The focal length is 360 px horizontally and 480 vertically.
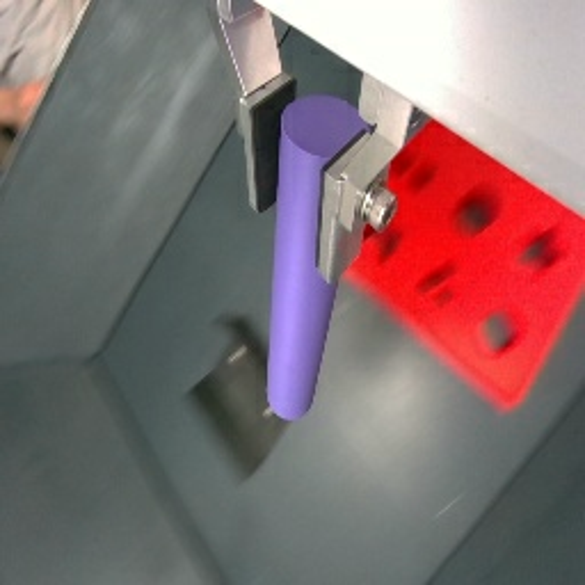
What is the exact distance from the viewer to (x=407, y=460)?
0.419m

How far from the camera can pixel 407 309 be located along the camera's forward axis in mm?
386

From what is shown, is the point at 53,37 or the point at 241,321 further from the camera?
the point at 53,37

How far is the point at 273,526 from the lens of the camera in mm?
469

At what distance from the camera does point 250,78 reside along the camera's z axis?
5.05 inches

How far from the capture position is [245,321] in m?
0.500

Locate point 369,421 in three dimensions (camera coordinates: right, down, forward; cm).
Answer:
(10.2, 11.9, 43.8)

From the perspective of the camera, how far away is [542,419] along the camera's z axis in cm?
37.6

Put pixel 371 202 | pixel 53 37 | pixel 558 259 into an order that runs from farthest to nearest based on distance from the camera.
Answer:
pixel 53 37
pixel 558 259
pixel 371 202

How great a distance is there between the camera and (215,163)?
0.546 m

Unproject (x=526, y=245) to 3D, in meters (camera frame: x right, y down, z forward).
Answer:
(0.241, -0.035, 0.354)

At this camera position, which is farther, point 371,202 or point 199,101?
point 199,101

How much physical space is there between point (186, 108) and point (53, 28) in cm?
44.2

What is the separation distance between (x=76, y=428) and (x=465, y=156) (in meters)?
0.599

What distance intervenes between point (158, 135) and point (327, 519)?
1.503 feet

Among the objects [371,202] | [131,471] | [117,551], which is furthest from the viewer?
[131,471]

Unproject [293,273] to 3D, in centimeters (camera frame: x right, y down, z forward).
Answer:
(0.3, -0.6, 15.9)

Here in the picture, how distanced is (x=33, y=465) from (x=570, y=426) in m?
0.671

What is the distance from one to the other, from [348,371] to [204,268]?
0.242 meters

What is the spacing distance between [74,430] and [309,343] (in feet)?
1.644

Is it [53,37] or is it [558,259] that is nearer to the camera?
[558,259]

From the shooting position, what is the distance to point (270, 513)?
0.472m

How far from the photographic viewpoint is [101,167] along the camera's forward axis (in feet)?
1.680
